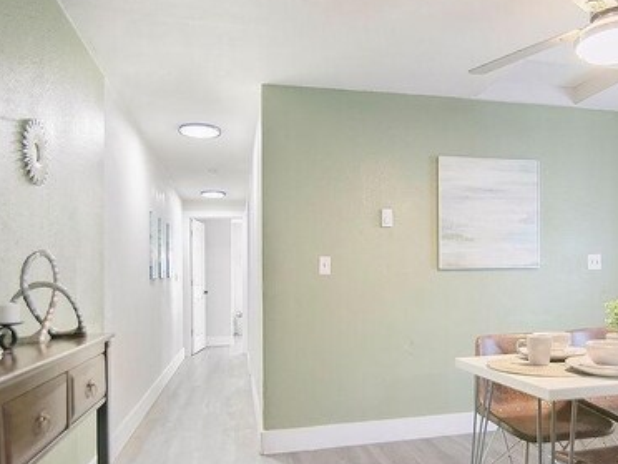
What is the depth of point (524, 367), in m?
1.53
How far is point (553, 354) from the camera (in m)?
1.75
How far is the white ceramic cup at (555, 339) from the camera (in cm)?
180.2
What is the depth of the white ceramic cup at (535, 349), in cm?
154.7
